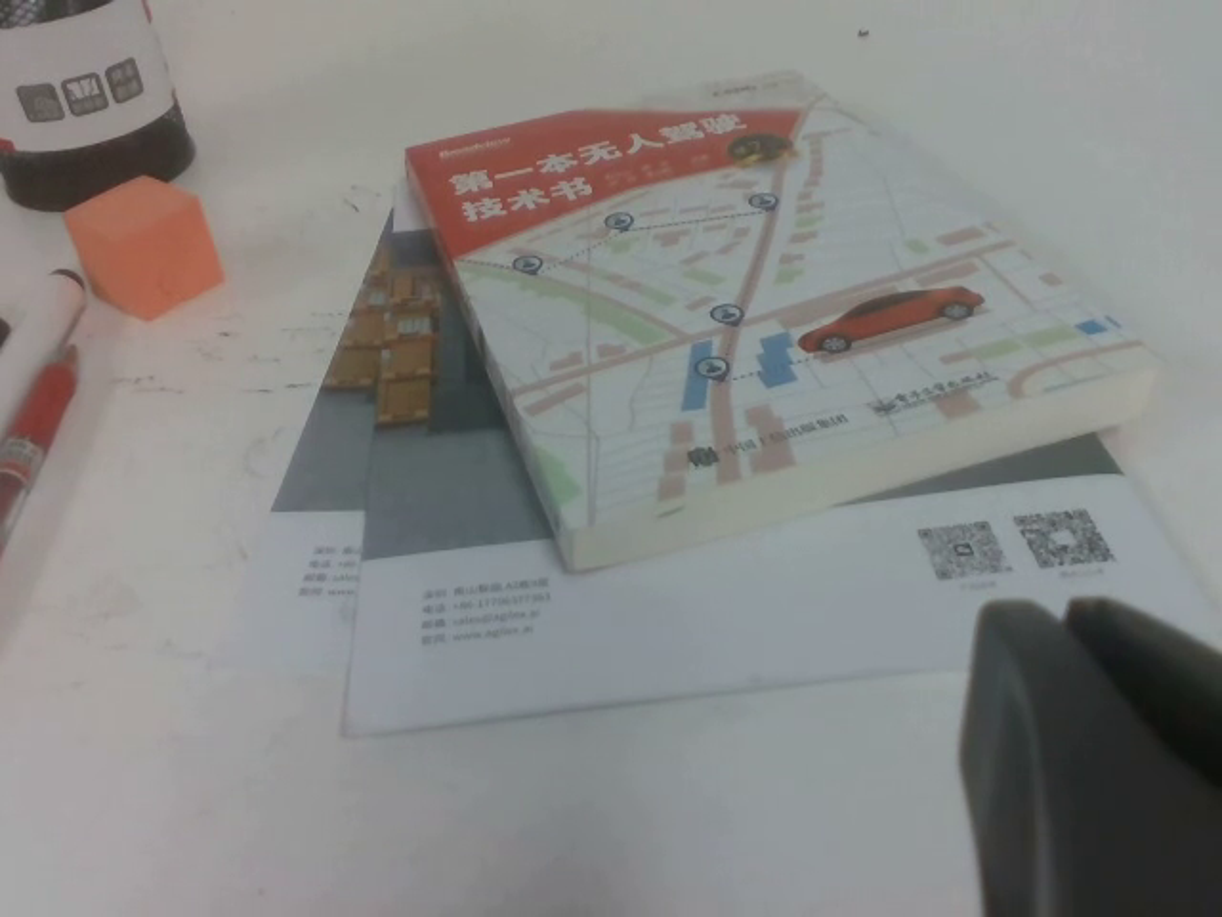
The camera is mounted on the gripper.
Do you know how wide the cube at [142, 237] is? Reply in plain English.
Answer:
About 47mm.
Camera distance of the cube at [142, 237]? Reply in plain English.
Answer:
About 416mm from the camera.
